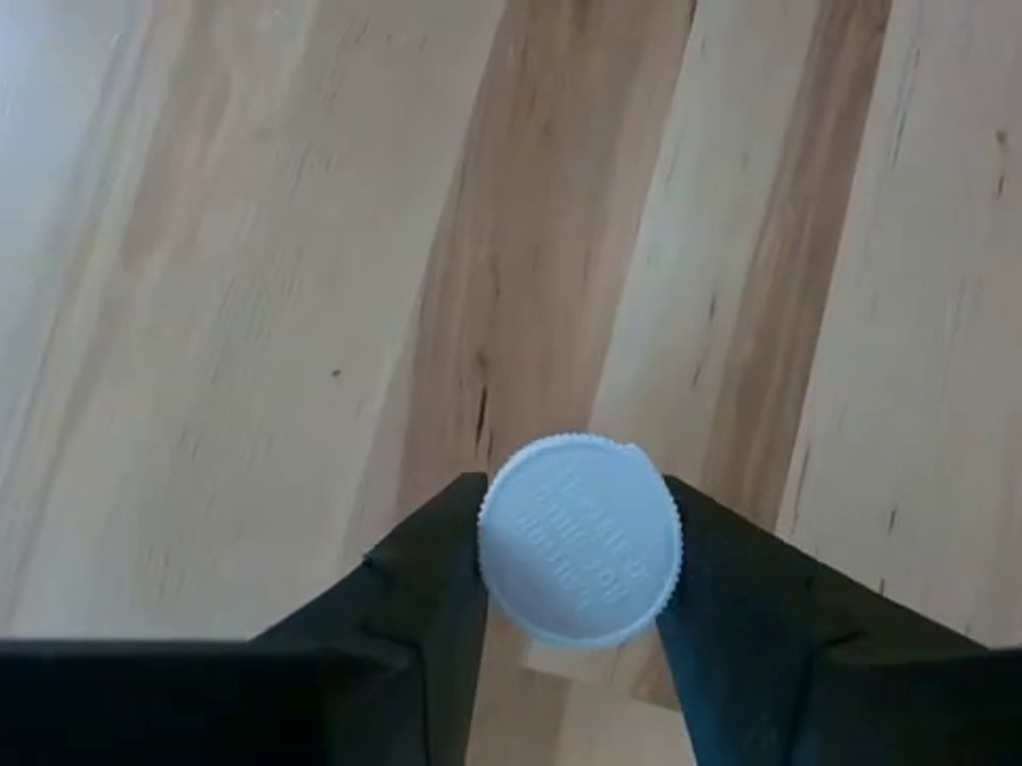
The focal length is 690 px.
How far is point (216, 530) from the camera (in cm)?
14.7
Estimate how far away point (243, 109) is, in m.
0.160
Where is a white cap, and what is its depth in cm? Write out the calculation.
Pixel: (580, 522)
Edge pixels: (580, 435), (580, 645)
Apparent size = 645 - 435 = 210 px
Actual size: about 2.6 cm
Distance from the camera = focal length * actual size / apparent size = 690 * 2.6 / 210 = 8.5 cm
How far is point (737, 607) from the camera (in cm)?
7.3
